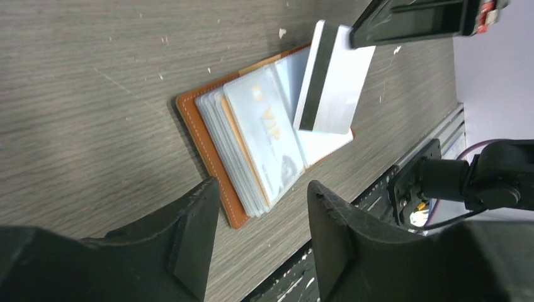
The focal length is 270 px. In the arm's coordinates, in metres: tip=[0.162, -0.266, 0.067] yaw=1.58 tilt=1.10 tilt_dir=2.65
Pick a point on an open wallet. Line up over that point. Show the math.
Open wallet: pixel (205, 141)
Where the gripper would land: (210, 180)
Gap right in the picture ≈ -0.009 m
Gap up in the picture ≈ 0.026 m
Picture right, in the arm's axes = (cos(yaw), sin(yaw)) = (cos(1.58), sin(1.58)) = (-0.009, 1.000)
Picture up, in the arm's axes = (-sin(yaw), cos(yaw)) = (-1.000, -0.009)
Move = gap right × picture right + gap up × picture up = -0.009 × (-0.009, 1.000) + 0.026 × (-1.000, -0.009) = (-0.026, -0.009) m
Target = tip + move = (0.162, -0.266) + (-0.026, -0.009) = (0.136, -0.275) m
Distance to move = √((-0.026)² + (-0.009)²) = 0.028 m
Lined up to begin with (within 0.02 m)? 0.028 ≥ 0.02, so no
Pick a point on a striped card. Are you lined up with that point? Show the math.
Striped card: pixel (337, 82)
Where the gripper would land: (210, 180)
Gap right in the picture ≈ 0.093 m
Gap up in the picture ≈ 0.077 m
Picture right, in the arm's axes = (cos(yaw), sin(yaw)) = (cos(1.58), sin(1.58)) = (-0.009, 1.000)
Picture up, in the arm's axes = (-sin(yaw), cos(yaw)) = (-1.000, -0.009)
Move = gap right × picture right + gap up × picture up = 0.093 × (-0.009, 1.000) + 0.077 × (-1.000, -0.009) = (-0.078, 0.092) m
Target = tip + move = (0.162, -0.266) + (-0.078, 0.092) = (0.084, -0.174) m
Distance to move = √((-0.078)² + 0.092²) = 0.121 m
Lined up (within 0.02 m)? 0.121 ≥ 0.02, so no
